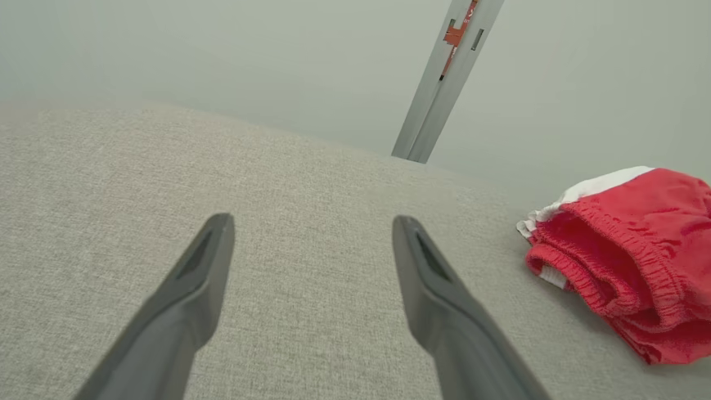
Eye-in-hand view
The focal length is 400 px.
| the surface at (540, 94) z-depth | 77 centimetres |
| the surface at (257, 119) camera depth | 75 centimetres |
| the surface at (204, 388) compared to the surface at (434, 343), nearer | the surface at (434, 343) |
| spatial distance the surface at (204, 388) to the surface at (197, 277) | 13 centimetres |
